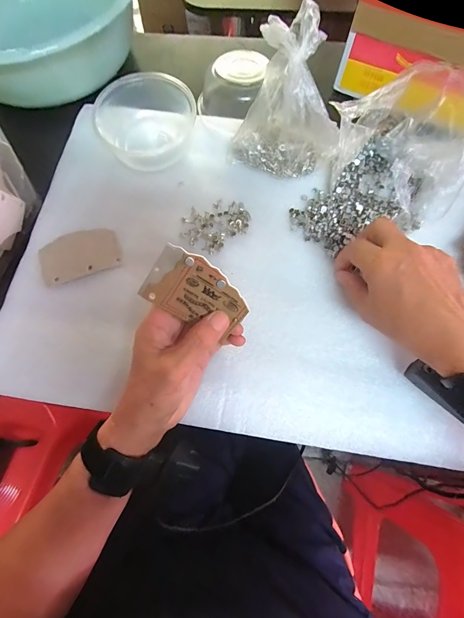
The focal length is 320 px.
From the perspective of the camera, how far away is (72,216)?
14.36 inches

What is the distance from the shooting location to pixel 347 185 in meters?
0.376

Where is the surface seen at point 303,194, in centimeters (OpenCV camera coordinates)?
(8.3, -13.2, 38.0)

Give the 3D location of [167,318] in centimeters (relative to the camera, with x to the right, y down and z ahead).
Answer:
(-5.4, 0.9, 26.8)

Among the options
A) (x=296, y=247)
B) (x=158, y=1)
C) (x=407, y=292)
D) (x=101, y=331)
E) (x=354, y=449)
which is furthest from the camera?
(x=158, y=1)

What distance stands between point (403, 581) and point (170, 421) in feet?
3.347

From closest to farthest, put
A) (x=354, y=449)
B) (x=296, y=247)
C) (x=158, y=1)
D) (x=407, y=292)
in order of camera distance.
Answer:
(x=407, y=292), (x=354, y=449), (x=296, y=247), (x=158, y=1)

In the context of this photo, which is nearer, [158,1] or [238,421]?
[238,421]

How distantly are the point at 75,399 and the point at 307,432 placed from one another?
0.732 feet

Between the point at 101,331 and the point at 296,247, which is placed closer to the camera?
the point at 101,331

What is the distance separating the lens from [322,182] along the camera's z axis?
384 mm

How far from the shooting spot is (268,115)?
0.360m

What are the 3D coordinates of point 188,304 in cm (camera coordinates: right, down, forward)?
(-3.6, -0.3, 26.8)

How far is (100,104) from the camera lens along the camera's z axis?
0.369 metres

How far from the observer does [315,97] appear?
32.4 cm

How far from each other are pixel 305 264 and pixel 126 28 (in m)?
0.381

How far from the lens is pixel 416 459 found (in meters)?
0.287

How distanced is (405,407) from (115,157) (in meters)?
0.410

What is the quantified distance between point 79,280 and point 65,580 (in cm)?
27.1

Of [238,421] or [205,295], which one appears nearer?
[205,295]

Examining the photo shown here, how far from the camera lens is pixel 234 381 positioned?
0.308 meters

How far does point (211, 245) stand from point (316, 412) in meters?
0.202

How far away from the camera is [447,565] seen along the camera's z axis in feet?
1.738
